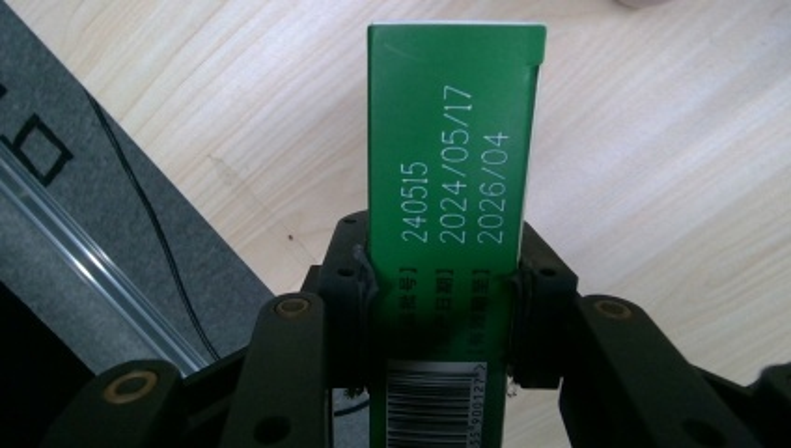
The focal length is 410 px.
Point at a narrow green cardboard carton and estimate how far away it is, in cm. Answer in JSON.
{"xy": [452, 70], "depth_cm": 6.9}
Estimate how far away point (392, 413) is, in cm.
8.8
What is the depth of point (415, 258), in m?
0.081
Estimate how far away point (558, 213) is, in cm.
23.3
